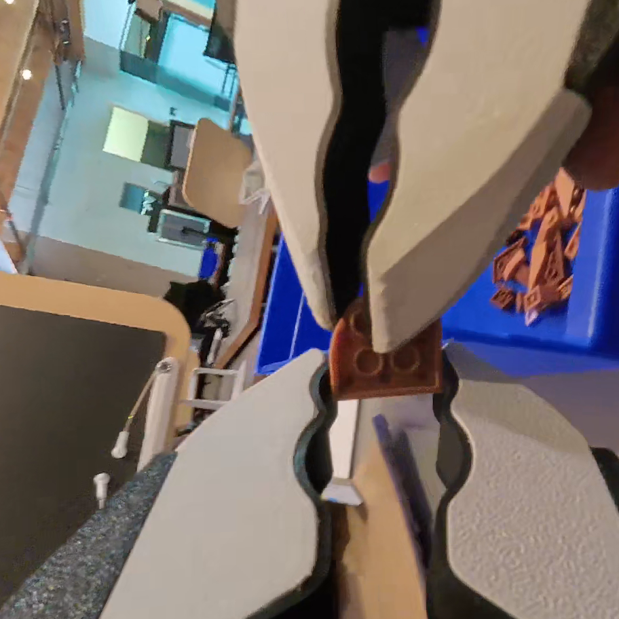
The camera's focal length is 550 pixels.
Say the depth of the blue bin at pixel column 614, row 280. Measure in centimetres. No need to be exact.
Looking through the camera, the blue bin at pixel column 614, row 280 is about 17 centimeters away.
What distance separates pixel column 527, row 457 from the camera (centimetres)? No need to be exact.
Pixel column 527, row 457 sits 9 centimeters from the camera.
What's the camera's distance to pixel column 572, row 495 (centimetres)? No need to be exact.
The estimated depth of pixel column 572, row 495 from the camera is 8 centimeters.
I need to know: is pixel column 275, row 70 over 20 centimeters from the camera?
No
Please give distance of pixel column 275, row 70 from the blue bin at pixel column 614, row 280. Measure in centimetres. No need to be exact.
Measured in 3D, the distance from pixel column 275, row 70 to the blue bin at pixel column 614, row 280 is 12 centimeters.
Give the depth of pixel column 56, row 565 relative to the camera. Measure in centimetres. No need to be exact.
The depth of pixel column 56, row 565 is 7 centimeters.
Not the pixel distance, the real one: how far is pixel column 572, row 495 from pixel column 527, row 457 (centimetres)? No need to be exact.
The estimated distance from pixel column 527, row 457 to pixel column 572, row 495 is 1 centimeter.
